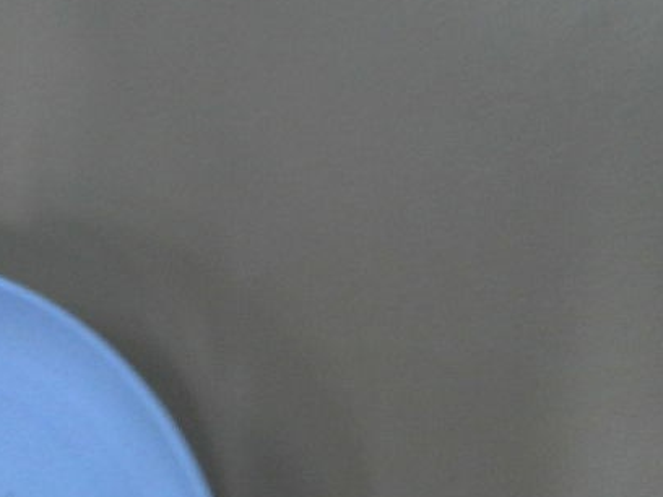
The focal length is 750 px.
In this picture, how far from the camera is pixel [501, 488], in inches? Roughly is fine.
approximately 9 inches
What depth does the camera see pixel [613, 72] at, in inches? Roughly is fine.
approximately 9 inches
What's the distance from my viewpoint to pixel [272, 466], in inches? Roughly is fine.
approximately 9 inches
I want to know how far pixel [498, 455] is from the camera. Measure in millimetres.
approximately 229 millimetres
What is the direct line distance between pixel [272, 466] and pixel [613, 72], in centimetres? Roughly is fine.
approximately 16 centimetres
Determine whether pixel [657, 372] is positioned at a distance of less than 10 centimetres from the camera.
no
